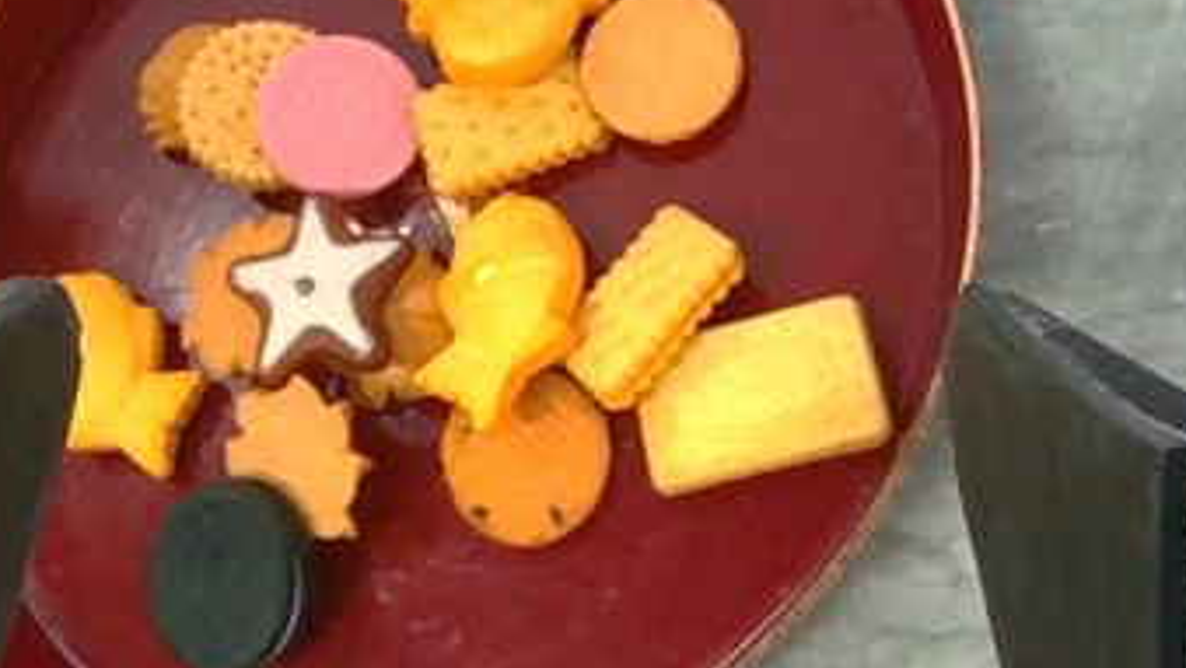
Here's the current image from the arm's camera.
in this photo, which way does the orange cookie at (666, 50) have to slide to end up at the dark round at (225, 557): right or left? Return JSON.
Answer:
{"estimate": "left"}
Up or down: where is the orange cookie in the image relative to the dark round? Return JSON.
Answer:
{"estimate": "up"}
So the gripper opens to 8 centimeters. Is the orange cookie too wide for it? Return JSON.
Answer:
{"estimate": false}
